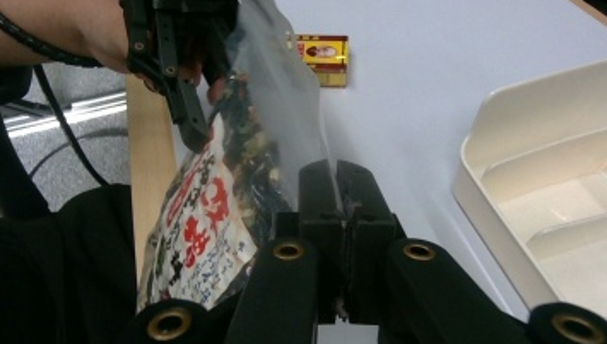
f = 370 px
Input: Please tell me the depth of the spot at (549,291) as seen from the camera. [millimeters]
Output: Its depth is about 219 millimeters.
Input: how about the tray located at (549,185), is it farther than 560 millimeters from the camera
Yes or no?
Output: no
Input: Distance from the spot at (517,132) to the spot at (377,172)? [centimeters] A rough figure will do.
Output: roughly 11 centimeters
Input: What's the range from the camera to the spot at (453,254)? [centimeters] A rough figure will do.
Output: It's roughly 28 centimeters from the lens.
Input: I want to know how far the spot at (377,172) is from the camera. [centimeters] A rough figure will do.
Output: I'd say 33 centimeters.
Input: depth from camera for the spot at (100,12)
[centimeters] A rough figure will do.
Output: 28 centimeters or so.
